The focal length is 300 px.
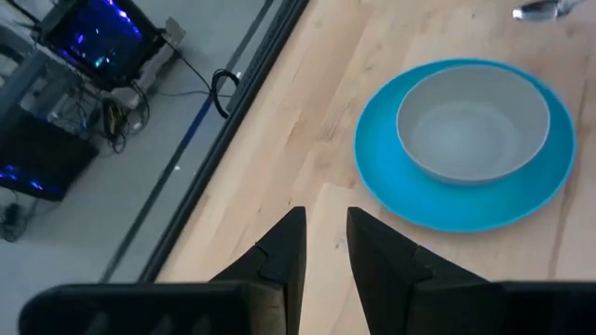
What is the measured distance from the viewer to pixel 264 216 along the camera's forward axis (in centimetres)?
46.7

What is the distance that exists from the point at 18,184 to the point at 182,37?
1.521m

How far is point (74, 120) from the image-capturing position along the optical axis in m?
2.317

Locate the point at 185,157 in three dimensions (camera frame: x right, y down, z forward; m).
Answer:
(-0.703, -0.078, 1.845)

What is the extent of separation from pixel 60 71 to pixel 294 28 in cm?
247.2

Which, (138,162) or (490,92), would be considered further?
(138,162)

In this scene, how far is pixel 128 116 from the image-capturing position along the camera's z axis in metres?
2.243

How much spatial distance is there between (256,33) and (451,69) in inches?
77.97

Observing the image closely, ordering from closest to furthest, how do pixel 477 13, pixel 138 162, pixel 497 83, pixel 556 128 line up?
pixel 556 128
pixel 497 83
pixel 477 13
pixel 138 162

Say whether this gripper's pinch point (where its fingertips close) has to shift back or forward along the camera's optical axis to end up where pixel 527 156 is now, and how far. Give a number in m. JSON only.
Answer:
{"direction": "forward", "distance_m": 0.207}

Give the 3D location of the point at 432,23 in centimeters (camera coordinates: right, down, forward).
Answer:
(22.3, -24.8, 50.5)

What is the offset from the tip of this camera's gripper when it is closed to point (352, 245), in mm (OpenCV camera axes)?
(7, 5, -13)

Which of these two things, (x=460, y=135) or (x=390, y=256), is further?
(x=460, y=135)

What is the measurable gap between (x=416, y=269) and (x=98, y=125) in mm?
2863

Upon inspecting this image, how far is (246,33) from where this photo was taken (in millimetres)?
2152

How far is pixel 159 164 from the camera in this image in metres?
1.914

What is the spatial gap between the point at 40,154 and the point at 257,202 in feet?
7.606

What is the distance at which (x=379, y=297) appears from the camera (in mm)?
75

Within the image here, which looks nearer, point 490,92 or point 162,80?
point 490,92

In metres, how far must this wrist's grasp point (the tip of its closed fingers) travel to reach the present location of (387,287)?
0.042

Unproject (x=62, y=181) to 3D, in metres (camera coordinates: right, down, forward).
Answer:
(-1.744, 0.085, 2.189)

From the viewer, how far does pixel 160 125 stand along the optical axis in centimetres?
206.9

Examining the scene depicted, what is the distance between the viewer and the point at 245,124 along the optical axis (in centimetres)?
56.5

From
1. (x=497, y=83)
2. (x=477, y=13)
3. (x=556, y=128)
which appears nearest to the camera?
(x=556, y=128)

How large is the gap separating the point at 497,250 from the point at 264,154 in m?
0.359

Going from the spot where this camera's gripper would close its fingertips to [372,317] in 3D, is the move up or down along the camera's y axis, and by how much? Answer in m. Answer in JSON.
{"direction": "down", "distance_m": 0.021}

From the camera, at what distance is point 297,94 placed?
55.0cm
